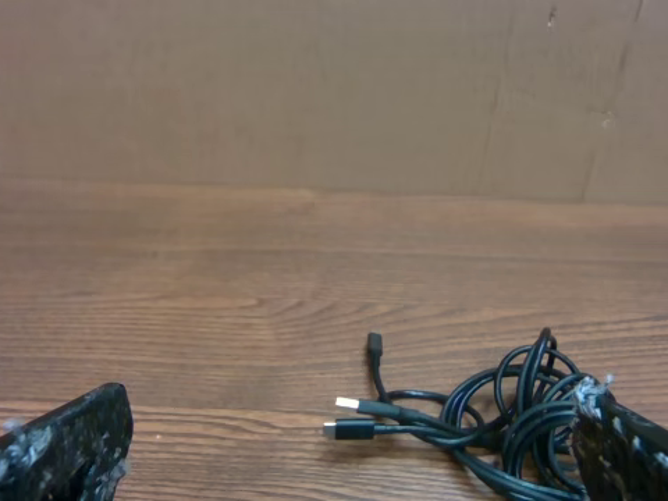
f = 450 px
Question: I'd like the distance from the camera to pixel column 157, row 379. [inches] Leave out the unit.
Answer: 12.8

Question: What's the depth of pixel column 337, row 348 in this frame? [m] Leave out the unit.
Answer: 0.350

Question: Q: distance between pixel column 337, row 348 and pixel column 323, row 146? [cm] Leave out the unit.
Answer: 32.2

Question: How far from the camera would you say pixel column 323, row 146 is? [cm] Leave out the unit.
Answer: 59.4

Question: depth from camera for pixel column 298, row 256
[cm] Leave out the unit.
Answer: 46.8

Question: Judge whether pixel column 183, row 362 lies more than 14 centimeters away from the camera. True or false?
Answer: True.

